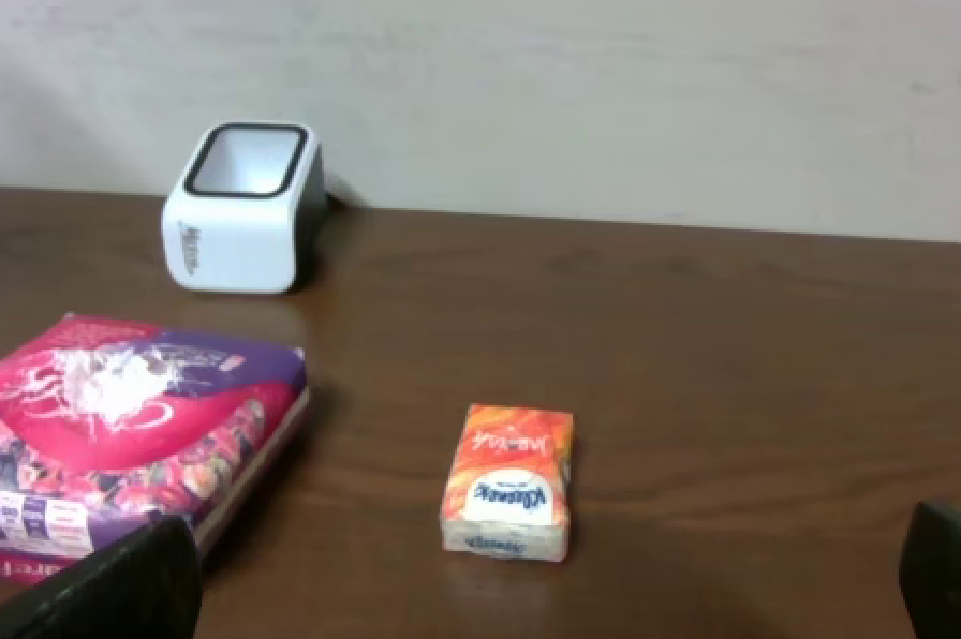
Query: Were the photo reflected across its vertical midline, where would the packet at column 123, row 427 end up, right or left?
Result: right
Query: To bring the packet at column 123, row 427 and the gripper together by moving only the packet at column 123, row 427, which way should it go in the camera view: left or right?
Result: right
